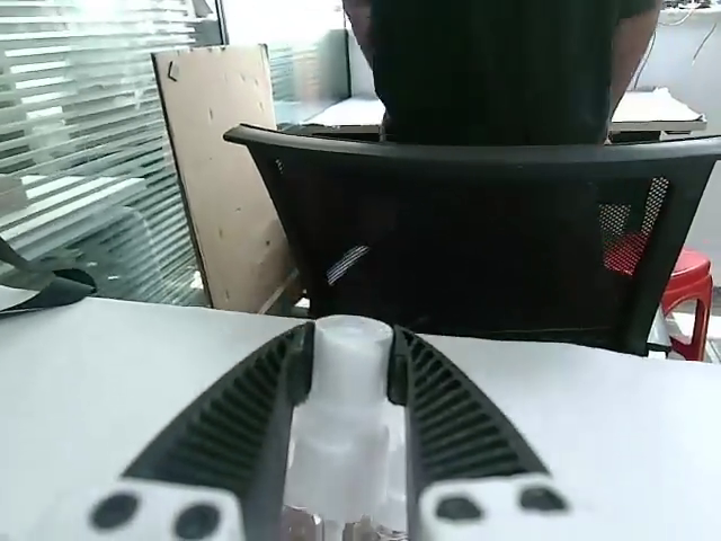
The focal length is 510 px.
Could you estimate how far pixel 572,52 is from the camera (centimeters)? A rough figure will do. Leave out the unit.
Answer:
50
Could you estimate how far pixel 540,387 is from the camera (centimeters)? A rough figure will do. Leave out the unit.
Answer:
43
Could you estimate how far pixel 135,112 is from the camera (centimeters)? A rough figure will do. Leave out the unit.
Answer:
96
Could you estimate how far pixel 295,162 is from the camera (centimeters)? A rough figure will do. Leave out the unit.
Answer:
54
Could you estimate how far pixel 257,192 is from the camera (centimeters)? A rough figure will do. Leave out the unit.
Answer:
116
